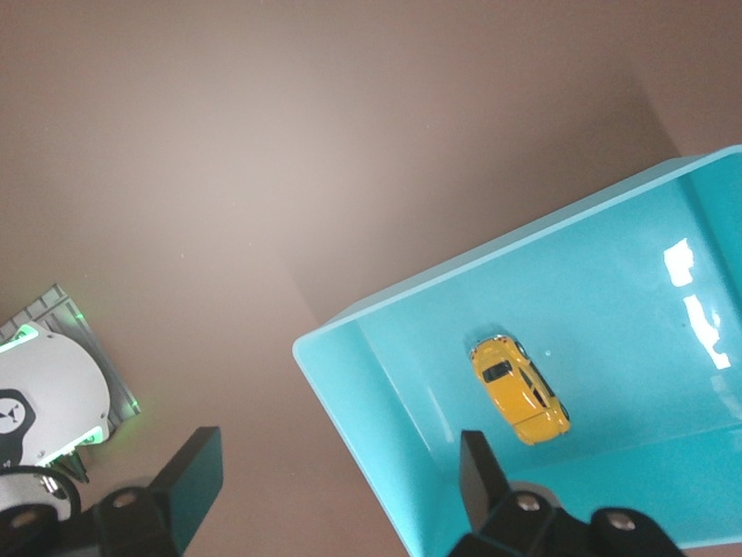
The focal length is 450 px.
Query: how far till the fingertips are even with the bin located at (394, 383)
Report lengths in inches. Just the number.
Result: 11.1
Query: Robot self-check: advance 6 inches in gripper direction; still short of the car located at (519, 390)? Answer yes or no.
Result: Yes
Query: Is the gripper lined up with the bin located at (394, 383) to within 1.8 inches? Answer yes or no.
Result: No
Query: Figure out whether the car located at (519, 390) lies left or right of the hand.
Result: right
